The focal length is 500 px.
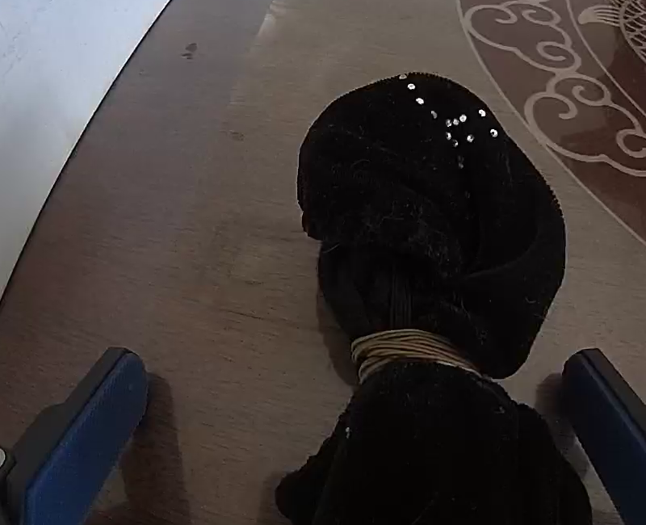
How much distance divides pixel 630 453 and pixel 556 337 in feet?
0.157

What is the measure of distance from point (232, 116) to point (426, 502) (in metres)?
0.136

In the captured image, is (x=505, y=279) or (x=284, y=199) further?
(x=284, y=199)

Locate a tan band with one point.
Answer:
(410,346)

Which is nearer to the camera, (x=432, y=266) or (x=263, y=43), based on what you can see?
(x=432, y=266)

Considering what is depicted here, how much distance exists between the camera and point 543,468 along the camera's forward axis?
0.078m

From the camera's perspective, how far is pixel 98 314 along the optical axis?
0.130 metres

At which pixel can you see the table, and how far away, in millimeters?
(200, 217), 145 millimeters

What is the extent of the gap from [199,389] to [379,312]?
52 millimetres

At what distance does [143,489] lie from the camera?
4.22 inches

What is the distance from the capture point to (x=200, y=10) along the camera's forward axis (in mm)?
202

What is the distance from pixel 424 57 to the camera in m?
0.176

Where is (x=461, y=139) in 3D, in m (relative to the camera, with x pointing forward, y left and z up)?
(0.100, -0.029, 0.026)

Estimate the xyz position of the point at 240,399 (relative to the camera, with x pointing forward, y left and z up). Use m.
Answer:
(0.118, 0.020, -0.034)

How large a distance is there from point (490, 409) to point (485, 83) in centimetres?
13.0

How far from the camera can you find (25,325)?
5.08 inches

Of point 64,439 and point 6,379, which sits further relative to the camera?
point 6,379

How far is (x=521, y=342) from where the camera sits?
3.79 inches

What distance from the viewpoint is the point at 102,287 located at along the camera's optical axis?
134mm
